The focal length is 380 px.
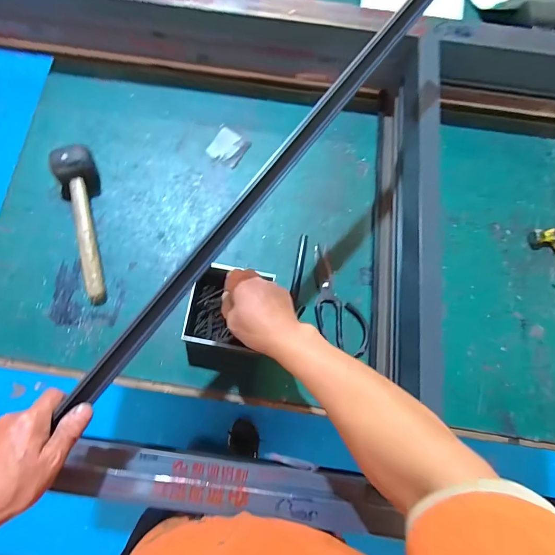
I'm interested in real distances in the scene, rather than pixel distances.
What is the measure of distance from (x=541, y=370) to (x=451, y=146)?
0.422m

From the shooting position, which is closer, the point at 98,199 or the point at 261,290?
the point at 261,290

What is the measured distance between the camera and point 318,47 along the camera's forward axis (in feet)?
2.295

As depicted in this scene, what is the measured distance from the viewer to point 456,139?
2.510 ft

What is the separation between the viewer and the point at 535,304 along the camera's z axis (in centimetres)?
67.1

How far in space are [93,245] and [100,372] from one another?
287 millimetres

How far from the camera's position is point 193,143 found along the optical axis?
707 mm

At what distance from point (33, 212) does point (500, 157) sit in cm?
84.0

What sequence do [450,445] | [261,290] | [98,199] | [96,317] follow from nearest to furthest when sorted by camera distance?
1. [450,445]
2. [261,290]
3. [96,317]
4. [98,199]

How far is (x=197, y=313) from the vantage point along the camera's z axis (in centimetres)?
58.4

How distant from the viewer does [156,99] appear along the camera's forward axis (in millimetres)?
739

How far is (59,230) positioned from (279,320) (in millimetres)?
421

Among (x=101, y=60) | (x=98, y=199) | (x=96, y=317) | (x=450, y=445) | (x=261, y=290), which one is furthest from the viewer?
(x=101, y=60)

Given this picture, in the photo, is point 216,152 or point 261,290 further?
point 216,152

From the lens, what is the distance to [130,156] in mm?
683

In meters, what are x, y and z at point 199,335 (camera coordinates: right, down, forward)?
(-0.122, 0.090, 0.568)

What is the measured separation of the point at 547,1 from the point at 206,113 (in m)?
0.677

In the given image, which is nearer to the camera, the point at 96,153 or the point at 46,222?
the point at 46,222

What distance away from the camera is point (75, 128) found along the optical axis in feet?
2.239

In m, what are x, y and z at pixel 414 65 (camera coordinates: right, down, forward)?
(0.221, -0.346, 0.677)

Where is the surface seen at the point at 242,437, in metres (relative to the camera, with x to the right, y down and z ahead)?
(-0.116, 0.524, 1.195)

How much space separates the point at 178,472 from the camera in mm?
457
